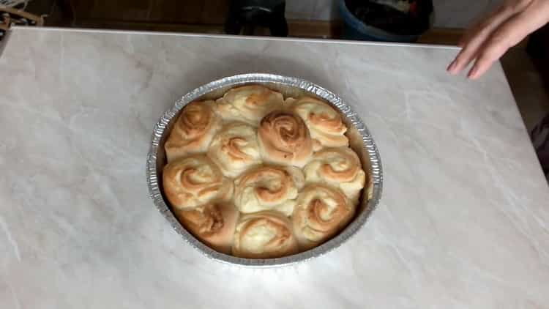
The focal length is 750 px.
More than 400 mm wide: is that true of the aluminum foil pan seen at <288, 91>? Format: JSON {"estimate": false}
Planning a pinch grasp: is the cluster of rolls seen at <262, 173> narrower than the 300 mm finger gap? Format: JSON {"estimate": true}
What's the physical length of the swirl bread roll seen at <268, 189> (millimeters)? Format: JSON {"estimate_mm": 74}
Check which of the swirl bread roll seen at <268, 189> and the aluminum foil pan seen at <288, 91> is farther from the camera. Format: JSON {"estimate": "aluminum foil pan"}
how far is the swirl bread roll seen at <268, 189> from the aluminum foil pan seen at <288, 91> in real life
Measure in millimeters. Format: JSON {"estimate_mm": 167}
